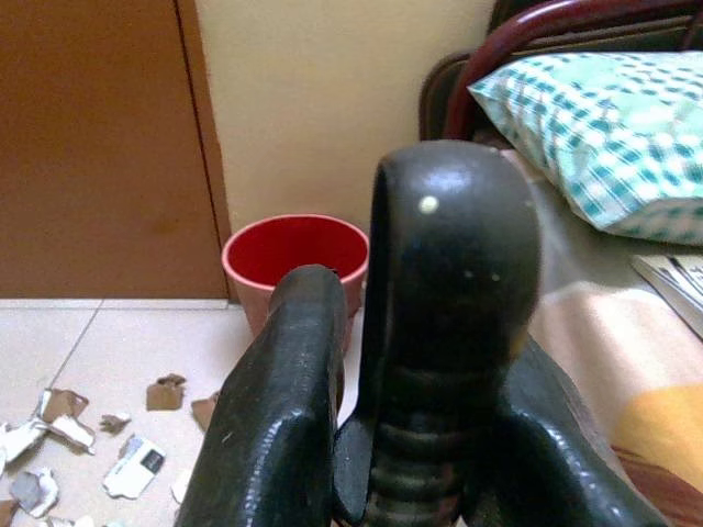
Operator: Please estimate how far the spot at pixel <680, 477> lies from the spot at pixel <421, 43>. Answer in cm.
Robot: about 76.0 cm
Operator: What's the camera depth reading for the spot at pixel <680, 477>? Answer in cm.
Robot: about 31.3 cm
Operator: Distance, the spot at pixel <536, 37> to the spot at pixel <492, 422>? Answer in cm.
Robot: about 78.6 cm
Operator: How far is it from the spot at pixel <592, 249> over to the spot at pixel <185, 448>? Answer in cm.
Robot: about 80.8 cm
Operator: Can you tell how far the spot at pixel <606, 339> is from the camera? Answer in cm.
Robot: about 40.4 cm
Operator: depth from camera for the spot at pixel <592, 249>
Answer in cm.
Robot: about 47.3 cm
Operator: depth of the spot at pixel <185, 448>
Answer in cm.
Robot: about 88.3 cm
